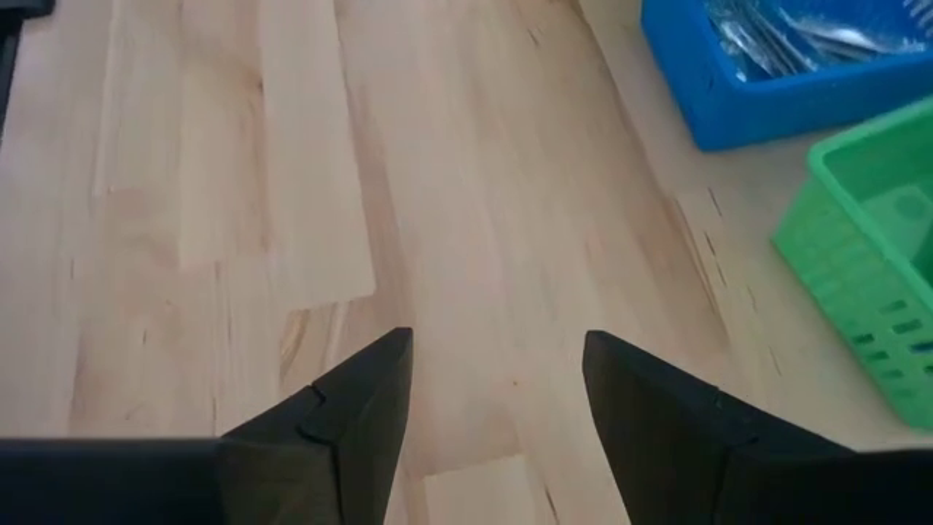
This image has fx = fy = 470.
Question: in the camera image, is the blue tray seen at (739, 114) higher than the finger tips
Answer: yes

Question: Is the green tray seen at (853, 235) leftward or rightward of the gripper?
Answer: right

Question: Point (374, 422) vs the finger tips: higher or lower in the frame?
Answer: lower

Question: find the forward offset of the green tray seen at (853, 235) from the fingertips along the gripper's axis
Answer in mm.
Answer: 50 mm

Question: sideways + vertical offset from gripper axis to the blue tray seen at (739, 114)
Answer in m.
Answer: right 0.101 m, up 0.046 m

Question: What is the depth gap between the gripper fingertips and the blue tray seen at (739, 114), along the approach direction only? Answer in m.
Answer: 0.104 m

